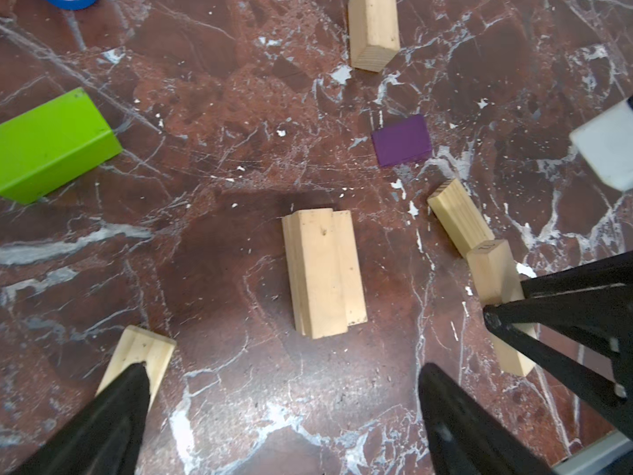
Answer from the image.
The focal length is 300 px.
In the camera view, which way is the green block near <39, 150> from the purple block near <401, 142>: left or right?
left
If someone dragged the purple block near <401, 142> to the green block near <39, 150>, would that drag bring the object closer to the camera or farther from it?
closer
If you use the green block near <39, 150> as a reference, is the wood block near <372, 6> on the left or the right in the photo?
right
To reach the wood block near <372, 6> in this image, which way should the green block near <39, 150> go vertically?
up
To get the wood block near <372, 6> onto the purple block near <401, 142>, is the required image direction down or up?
down
